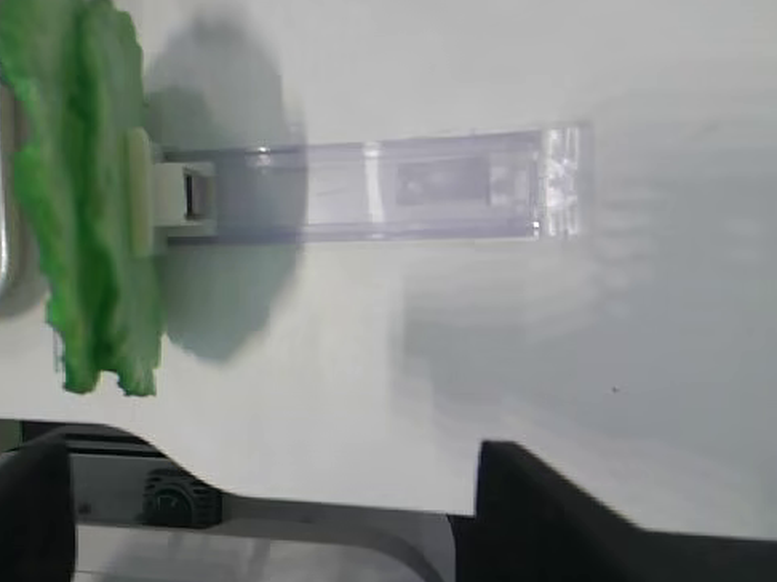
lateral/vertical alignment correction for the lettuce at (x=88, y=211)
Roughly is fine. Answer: Left 44 millimetres / up 26 millimetres.
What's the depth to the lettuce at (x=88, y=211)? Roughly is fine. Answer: Roughly 189 millimetres.
